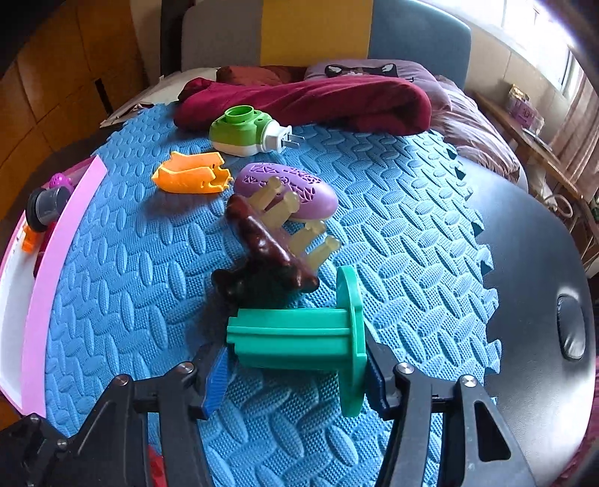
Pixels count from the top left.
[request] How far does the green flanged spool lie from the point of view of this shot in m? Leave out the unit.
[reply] 0.092
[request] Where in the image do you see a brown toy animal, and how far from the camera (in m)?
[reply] (262,255), 0.092 metres
